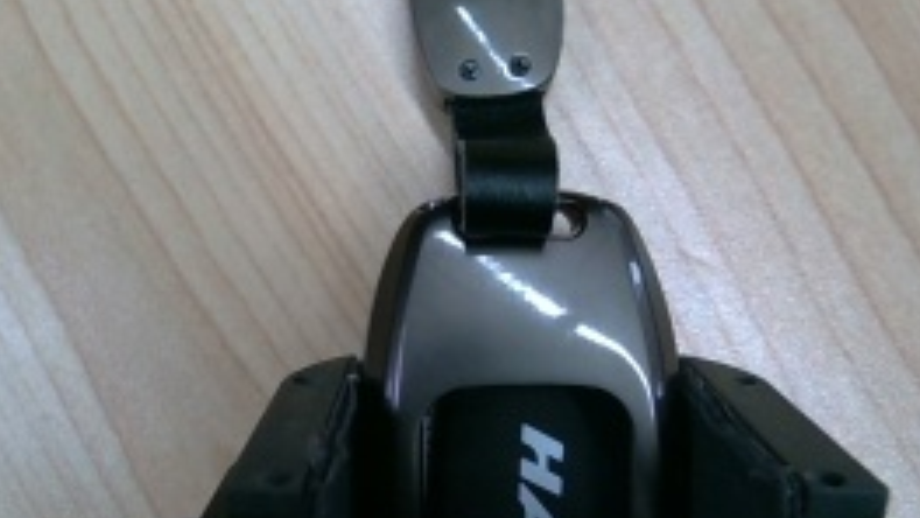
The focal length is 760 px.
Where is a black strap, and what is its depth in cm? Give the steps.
Location: (501, 141)
Endpoints: (455, 174), (556, 165)
Size in the image = sqrt((556 - 455)^2 + (174 - 165)^2) = 101 px
Actual size: about 1.0 cm
Distance = focal length * actual size / size in the image = 760 * 1.0 / 101 = 7.5 cm
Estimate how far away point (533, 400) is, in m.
0.08
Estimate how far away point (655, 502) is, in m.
0.08
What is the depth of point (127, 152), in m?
0.11
